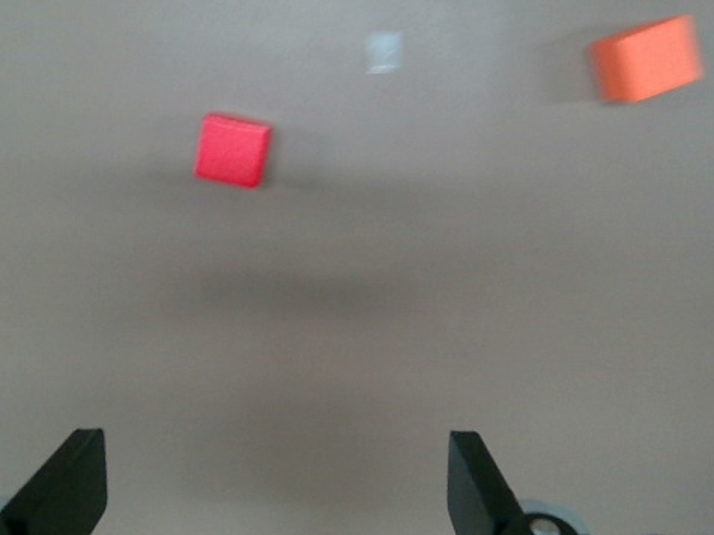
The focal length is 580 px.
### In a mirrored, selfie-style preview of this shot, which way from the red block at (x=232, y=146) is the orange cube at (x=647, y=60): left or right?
Left.

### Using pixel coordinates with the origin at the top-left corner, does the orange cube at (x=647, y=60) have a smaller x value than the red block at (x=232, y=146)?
No.

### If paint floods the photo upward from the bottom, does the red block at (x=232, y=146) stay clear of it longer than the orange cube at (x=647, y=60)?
No.

